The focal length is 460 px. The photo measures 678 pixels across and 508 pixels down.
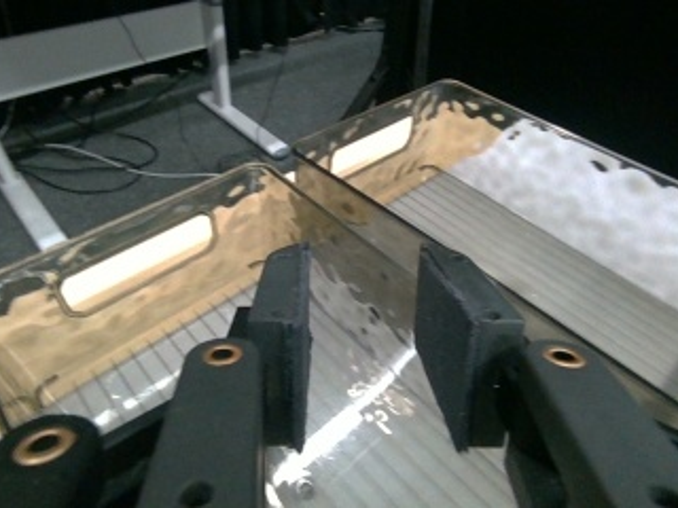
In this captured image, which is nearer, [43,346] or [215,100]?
[43,346]

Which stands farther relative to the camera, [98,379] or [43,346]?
[98,379]

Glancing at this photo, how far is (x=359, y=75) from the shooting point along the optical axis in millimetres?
1980

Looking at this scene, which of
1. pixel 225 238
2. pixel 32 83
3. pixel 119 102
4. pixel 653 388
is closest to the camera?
pixel 653 388

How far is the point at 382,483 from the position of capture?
20.7 centimetres

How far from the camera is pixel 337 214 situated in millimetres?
239

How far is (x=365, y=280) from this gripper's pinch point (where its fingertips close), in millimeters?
121

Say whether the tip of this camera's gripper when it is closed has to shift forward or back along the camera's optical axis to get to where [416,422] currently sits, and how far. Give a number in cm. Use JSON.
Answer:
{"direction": "forward", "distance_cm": 11.5}

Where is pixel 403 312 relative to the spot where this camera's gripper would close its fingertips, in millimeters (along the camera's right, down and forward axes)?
(25, 21, 111)

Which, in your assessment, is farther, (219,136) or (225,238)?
(219,136)

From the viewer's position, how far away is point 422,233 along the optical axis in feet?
0.70

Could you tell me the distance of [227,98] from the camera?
5.479ft

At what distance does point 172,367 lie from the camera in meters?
0.24

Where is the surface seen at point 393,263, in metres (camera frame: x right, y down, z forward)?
(0.024, 0.004, 0.207)

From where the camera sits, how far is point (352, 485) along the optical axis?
205mm

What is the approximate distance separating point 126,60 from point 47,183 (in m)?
0.45

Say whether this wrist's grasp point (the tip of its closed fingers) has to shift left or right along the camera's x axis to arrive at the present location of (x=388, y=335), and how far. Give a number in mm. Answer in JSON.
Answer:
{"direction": "right", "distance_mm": 21}

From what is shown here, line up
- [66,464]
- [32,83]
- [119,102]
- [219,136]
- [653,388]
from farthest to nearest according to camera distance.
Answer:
1. [119,102]
2. [219,136]
3. [32,83]
4. [653,388]
5. [66,464]

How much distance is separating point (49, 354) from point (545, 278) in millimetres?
291

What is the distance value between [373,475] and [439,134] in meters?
0.26

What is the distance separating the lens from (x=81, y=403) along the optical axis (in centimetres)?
22.2

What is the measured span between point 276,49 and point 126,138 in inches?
35.95

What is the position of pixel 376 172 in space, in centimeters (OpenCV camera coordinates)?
(2.7, -6.0, 33.9)

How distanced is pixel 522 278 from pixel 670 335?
0.09m

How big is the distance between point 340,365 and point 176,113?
1645 millimetres

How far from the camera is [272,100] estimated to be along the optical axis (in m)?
1.78

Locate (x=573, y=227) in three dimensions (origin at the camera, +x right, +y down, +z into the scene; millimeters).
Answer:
(161, -18, 321)
